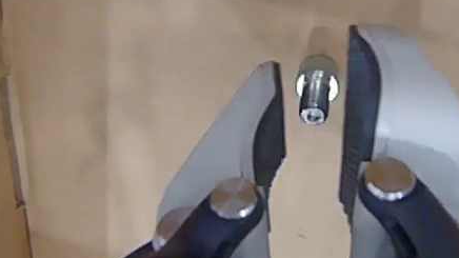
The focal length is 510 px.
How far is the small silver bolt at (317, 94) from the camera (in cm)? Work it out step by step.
True span ≈ 1.8 cm
Opposite edges: (317, 55), (317, 124)
Span in the image = 124 - 55 = 69 px
Distance from the camera = focal length * true span / span in the image = 510 * 1.8 / 69 = 13.3 cm
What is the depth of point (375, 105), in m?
0.104
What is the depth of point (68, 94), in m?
0.151
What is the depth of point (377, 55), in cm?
11.0
